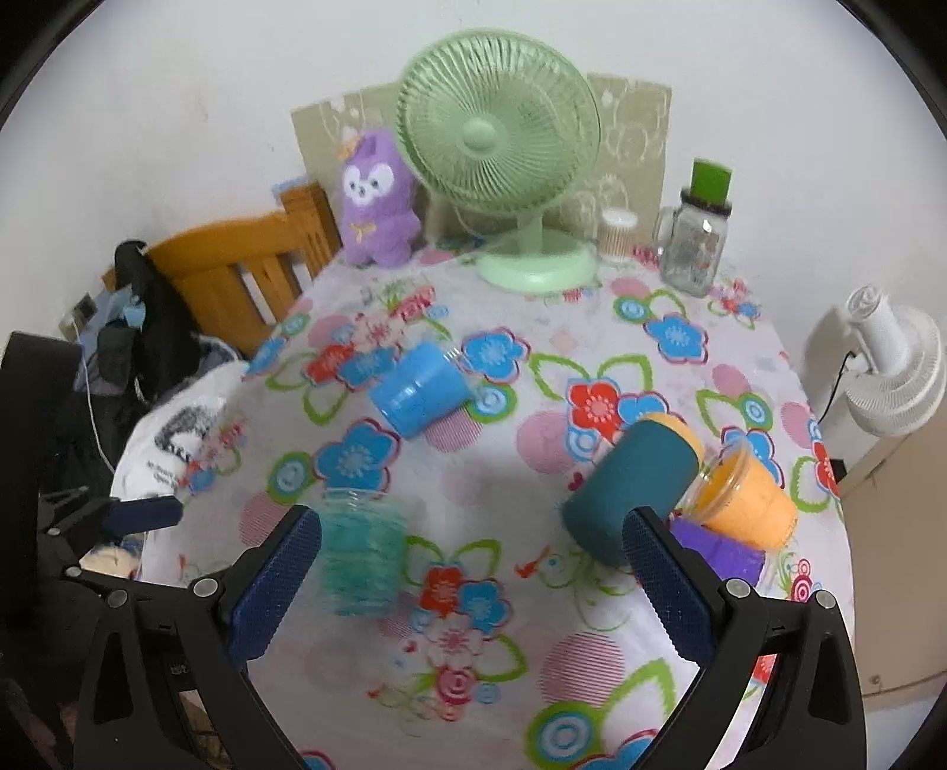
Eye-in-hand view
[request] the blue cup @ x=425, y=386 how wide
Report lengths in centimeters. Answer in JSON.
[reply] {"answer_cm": 7.4}
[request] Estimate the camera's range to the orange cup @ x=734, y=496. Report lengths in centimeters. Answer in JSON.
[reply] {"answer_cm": 19.0}
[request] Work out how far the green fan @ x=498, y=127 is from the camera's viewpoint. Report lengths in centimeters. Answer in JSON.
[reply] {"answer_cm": 26.0}
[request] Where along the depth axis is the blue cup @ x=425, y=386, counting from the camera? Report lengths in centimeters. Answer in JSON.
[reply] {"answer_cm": 29.3}
